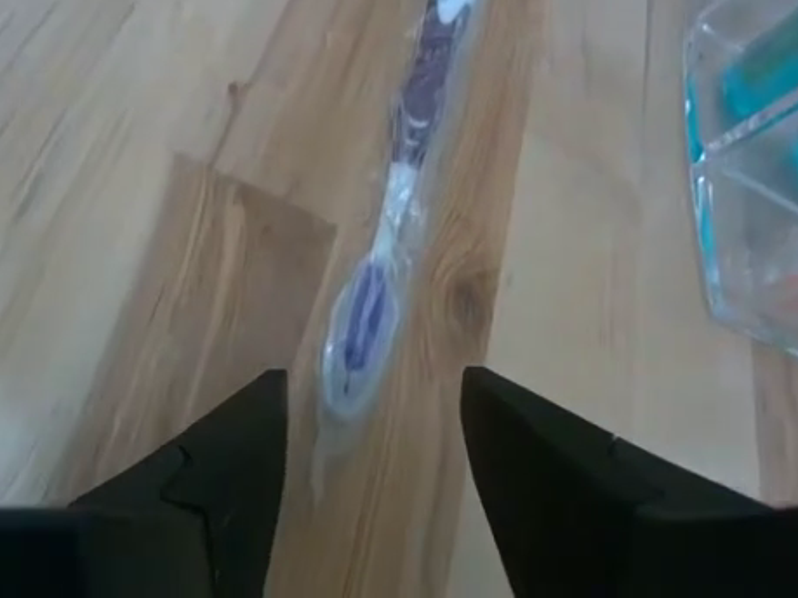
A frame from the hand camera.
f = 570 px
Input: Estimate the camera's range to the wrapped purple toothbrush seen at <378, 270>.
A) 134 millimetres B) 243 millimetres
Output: A
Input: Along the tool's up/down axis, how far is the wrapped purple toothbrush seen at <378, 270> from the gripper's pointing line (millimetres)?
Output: 14 millimetres up
